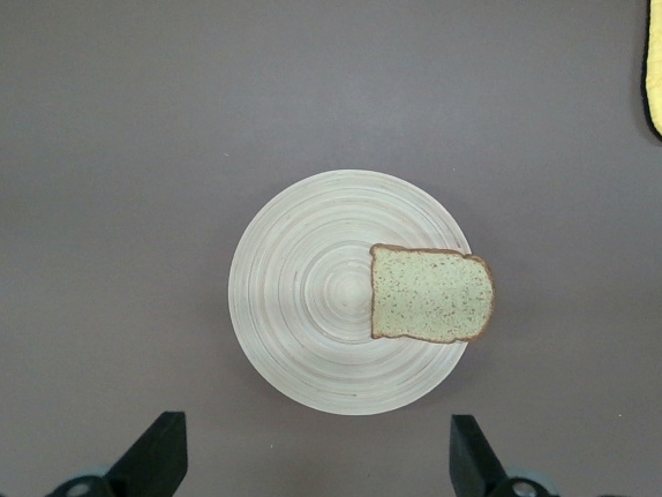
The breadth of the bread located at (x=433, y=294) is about 5in.
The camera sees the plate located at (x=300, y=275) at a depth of 22in.
